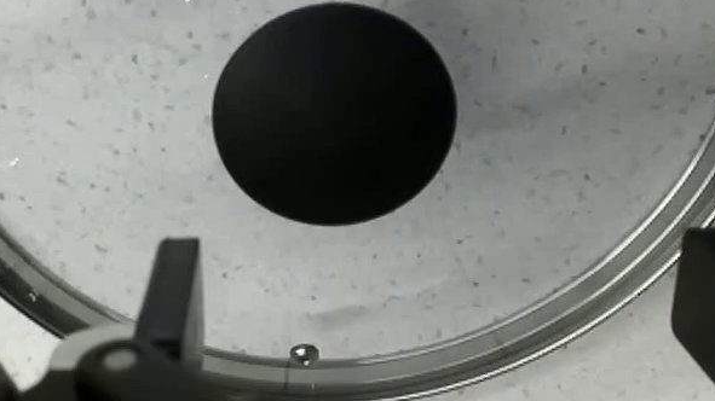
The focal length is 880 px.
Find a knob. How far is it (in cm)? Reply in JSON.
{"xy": [334, 115], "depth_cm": 20.9}
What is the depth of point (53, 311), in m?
0.313
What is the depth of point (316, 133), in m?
0.211
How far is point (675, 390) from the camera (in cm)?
33.7
